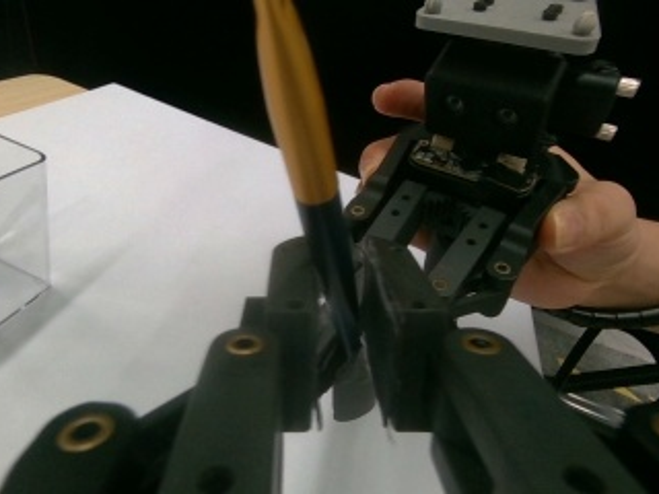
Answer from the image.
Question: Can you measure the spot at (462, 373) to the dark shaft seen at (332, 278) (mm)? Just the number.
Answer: 27

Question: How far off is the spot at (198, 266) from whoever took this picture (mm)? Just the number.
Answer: 306

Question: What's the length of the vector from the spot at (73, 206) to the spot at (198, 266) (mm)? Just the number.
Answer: 106

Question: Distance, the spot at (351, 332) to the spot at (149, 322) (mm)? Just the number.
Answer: 197

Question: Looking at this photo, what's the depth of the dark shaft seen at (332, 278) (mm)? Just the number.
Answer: 81

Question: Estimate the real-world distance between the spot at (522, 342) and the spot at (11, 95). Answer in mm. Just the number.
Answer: 545

